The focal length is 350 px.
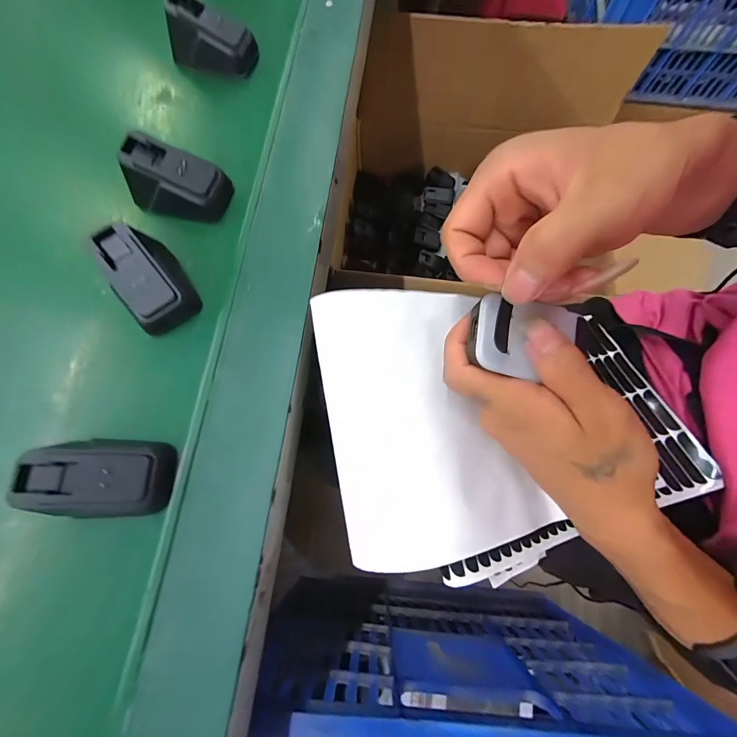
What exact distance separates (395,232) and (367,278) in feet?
0.611

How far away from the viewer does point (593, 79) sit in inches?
24.23

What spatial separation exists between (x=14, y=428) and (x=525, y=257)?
4.452 ft

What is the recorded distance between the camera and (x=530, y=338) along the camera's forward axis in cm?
18.5

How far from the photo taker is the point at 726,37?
0.610m

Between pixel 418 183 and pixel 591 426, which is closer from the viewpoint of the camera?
pixel 591 426

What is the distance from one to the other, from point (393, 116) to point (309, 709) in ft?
2.960

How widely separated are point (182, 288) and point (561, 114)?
0.785m

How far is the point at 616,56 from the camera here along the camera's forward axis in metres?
0.580

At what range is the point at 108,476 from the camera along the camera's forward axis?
193 mm

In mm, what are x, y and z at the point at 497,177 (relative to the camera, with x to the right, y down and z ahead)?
(61, -90, 167)

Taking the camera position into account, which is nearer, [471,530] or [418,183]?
[471,530]

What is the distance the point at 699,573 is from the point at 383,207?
767 mm

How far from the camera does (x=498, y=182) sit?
0.167 meters

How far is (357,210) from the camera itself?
776mm

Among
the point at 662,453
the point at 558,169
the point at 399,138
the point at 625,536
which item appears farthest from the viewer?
the point at 399,138

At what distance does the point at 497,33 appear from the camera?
21.74 inches

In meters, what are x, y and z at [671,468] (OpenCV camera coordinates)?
(0.229, 0.076, 0.268)

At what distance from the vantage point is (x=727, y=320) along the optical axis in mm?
303

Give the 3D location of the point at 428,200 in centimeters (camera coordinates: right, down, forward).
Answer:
(13.2, -37.0, 78.2)

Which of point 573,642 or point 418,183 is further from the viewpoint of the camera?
point 418,183

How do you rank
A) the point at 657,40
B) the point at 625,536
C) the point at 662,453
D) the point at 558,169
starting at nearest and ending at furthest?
the point at 558,169 → the point at 625,536 → the point at 662,453 → the point at 657,40

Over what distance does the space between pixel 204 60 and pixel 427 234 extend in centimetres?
48.6
